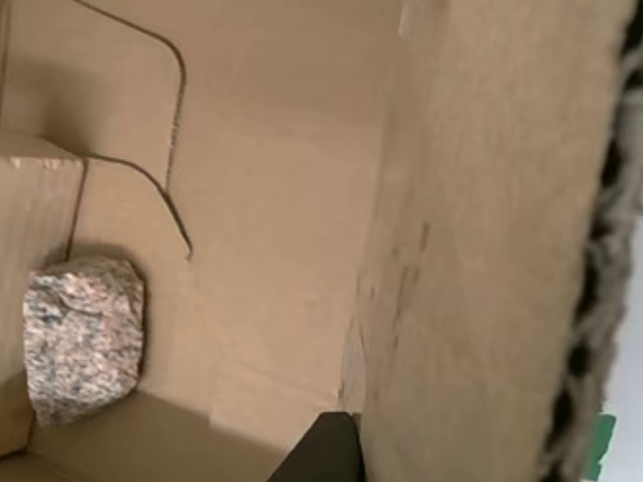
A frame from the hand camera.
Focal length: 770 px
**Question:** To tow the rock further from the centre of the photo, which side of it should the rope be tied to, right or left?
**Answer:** Left.

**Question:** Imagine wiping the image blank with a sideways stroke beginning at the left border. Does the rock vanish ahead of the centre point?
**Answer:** Yes.

